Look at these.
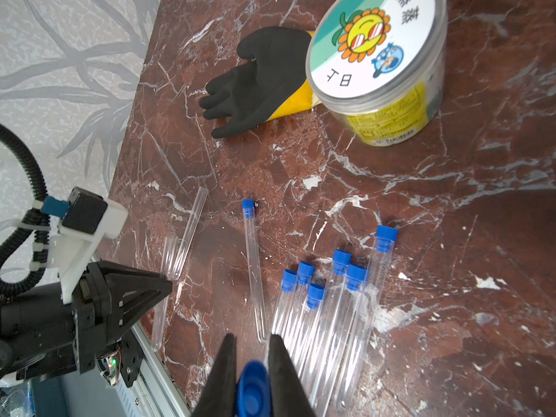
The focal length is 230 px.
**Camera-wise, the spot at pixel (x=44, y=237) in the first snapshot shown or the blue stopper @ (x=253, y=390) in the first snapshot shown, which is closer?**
the blue stopper @ (x=253, y=390) in the first snapshot shown

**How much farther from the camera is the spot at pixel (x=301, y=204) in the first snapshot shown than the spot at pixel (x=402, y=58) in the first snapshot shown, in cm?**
12.0 centimeters

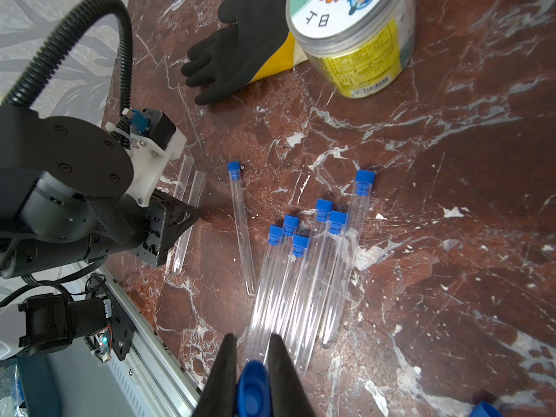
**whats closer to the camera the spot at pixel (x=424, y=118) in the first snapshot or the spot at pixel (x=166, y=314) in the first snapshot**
the spot at pixel (x=424, y=118) in the first snapshot

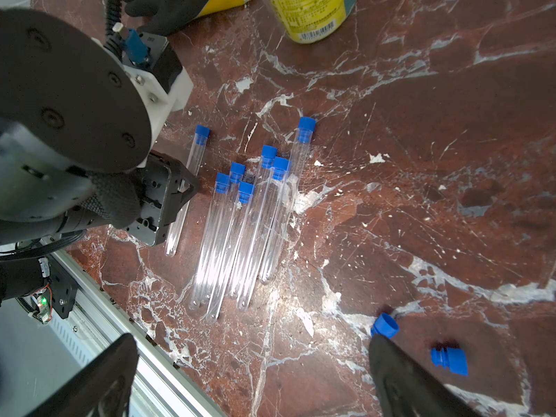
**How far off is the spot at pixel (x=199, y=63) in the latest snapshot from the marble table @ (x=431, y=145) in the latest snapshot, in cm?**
25.8 centimeters

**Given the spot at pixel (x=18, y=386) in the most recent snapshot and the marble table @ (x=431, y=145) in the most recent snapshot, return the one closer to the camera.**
the marble table @ (x=431, y=145) in the most recent snapshot

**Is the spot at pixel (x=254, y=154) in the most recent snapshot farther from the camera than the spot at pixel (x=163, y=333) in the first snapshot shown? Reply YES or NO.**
NO

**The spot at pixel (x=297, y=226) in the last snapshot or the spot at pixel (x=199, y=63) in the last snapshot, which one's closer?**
the spot at pixel (x=297, y=226) in the last snapshot

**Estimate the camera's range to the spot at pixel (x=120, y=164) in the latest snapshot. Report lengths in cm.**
9.1 centimeters

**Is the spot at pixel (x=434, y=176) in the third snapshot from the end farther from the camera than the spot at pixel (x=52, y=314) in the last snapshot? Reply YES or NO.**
NO

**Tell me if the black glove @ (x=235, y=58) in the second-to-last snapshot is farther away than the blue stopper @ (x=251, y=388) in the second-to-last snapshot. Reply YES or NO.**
YES

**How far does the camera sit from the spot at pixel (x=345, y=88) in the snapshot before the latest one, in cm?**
22.7 centimeters

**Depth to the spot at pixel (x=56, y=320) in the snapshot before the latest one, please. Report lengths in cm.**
35.2 centimeters

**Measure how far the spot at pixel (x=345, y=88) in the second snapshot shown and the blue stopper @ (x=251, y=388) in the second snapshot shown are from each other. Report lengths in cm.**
23.1 centimeters

